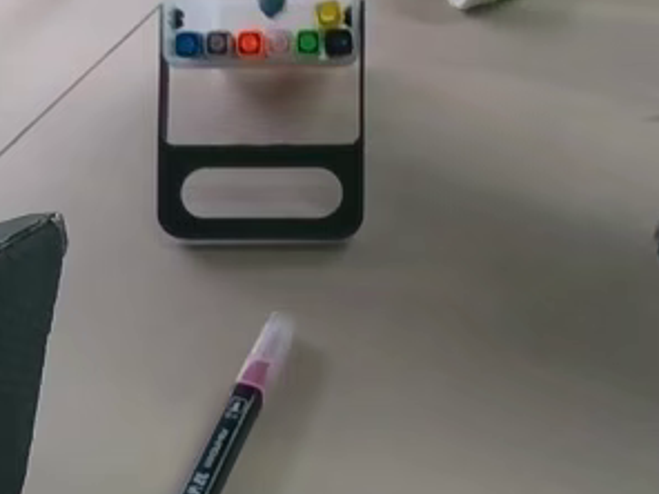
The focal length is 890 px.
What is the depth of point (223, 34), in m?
0.306
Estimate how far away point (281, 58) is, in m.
0.302
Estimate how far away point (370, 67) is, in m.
0.413
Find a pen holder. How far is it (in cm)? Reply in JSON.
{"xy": [217, 27], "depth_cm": 30.8}
